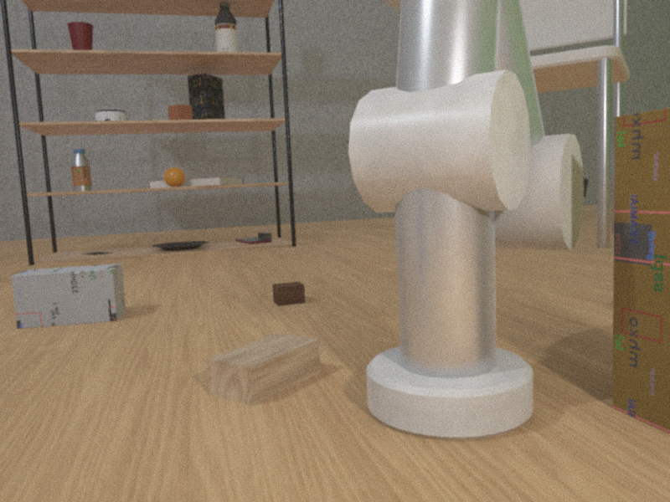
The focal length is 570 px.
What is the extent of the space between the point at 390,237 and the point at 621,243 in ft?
4.808

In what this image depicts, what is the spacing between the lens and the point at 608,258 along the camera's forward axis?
3.829ft

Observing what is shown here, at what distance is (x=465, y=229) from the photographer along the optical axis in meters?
0.383

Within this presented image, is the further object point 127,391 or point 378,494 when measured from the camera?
point 127,391

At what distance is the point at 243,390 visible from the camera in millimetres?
458

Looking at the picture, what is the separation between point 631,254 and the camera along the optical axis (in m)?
0.388

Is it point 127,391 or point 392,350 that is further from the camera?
point 127,391

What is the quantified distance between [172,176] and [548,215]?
135.1cm

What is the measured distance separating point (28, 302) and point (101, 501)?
0.532m

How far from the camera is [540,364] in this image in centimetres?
52.2

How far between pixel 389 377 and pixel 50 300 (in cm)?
56.4

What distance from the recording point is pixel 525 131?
0.410m

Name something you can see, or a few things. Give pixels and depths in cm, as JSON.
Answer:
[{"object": "box", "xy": [69, 295], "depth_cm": 77.3}, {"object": "block", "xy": [288, 294], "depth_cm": 84.0}]

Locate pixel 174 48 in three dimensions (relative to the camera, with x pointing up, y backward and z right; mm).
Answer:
(952, -2648, -751)

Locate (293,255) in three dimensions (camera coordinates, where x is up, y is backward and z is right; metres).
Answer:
(-0.012, -1.470, -0.108)

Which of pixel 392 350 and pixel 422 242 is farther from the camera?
pixel 392 350

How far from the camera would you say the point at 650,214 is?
1.217ft

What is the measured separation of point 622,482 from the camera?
31.6 centimetres
